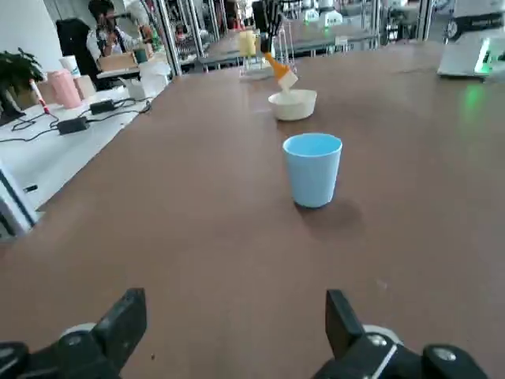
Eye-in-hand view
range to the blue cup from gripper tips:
25 centimeters
